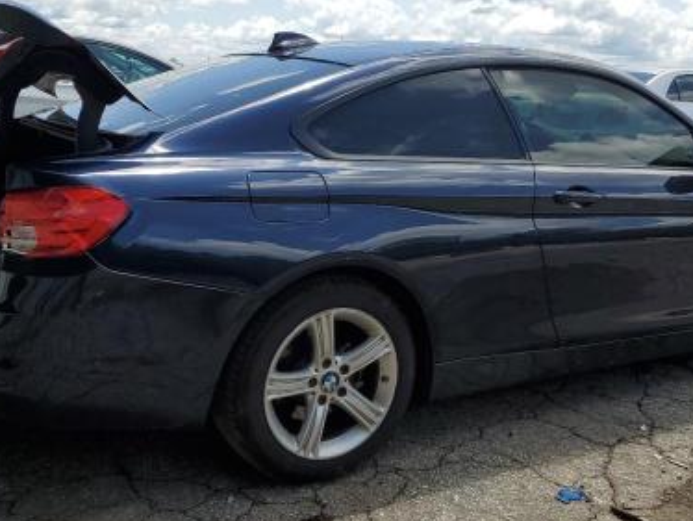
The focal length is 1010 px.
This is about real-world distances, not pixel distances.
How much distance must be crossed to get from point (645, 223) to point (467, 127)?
0.89 meters

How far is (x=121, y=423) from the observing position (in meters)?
3.05

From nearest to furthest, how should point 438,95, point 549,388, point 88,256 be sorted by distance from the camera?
point 88,256, point 438,95, point 549,388

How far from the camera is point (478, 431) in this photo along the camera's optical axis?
153 inches

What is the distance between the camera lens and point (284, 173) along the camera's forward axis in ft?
10.5

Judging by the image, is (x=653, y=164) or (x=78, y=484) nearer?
(x=78, y=484)

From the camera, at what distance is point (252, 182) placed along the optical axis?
313 centimetres

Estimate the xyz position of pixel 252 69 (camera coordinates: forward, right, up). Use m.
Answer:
(3.82, -0.35, 0.72)

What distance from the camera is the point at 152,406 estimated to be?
9.97 feet

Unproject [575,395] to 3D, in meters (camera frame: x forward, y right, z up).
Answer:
(4.30, 0.99, -0.58)

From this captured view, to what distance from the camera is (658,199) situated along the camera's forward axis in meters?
4.11

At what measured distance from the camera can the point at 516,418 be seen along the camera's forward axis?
4.03 metres

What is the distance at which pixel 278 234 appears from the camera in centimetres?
311

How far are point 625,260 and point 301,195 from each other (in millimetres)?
1487

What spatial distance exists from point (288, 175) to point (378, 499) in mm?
1090

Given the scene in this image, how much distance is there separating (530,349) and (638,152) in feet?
3.43

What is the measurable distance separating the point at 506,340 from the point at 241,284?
1.14m

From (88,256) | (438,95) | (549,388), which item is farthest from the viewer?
(549,388)

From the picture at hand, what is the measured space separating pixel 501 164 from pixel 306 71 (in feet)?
2.59

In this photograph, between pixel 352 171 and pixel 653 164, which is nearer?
pixel 352 171

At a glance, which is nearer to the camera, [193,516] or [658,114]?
[193,516]

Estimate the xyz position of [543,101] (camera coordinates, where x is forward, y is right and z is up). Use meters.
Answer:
(3.97, 0.78, 0.63)

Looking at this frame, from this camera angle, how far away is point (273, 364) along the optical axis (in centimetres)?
316
